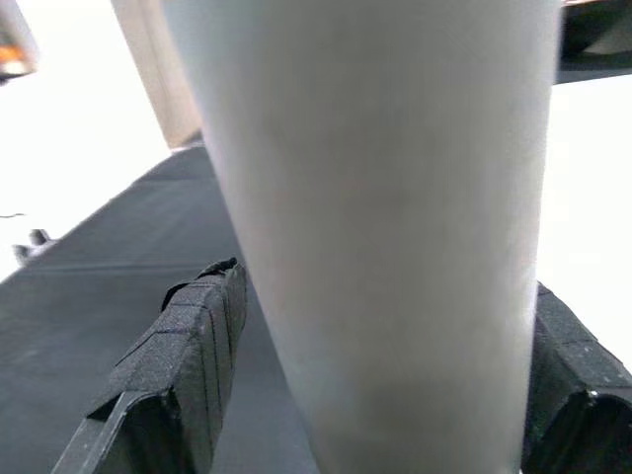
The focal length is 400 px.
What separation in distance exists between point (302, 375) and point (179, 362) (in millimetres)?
20

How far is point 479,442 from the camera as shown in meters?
0.060

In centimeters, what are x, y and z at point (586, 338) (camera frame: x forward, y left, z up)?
(6.6, -4.5, -1.8)

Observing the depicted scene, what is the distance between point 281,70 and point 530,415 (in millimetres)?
68

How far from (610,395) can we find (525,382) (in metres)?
0.011

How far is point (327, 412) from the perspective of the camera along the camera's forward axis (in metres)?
0.063

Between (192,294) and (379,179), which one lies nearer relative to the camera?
(379,179)

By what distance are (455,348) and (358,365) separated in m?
0.013

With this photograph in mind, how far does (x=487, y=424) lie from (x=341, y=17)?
5.9 centimetres

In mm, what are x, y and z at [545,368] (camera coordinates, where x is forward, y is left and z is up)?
(66, -38, -22)

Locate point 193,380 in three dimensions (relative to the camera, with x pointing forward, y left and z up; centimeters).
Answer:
(6.6, 2.0, -2.5)

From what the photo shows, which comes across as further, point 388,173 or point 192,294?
point 192,294

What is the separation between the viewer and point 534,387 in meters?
0.068

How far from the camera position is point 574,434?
61 mm

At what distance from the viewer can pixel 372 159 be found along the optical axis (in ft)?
0.146

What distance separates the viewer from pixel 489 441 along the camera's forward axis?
0.061 meters

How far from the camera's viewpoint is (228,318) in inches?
3.34

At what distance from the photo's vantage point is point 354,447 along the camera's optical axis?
0.209ft

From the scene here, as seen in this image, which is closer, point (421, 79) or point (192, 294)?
point (421, 79)

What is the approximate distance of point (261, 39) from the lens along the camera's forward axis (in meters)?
0.042
